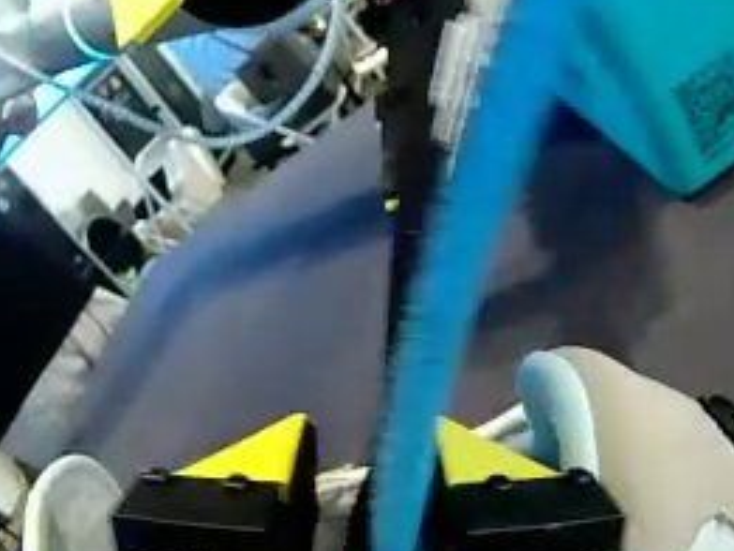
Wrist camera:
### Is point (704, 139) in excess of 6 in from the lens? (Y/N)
Y

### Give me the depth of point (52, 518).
11.2 cm

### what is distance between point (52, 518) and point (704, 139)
30.4 cm

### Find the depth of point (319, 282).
49.5 cm

